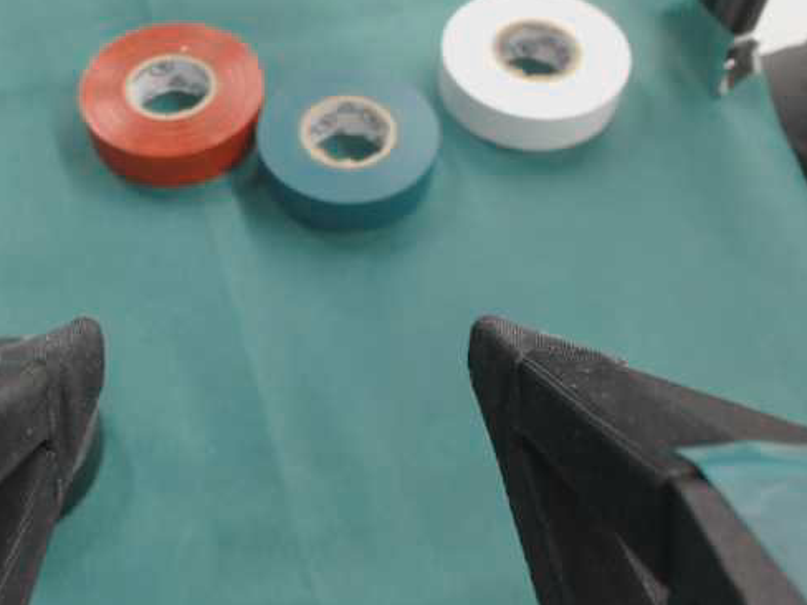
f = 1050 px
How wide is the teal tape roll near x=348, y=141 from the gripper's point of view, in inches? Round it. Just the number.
3

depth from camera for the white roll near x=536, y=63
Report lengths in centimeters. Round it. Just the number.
45

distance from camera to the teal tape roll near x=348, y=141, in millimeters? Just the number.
433

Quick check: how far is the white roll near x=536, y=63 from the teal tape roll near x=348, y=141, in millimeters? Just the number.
94

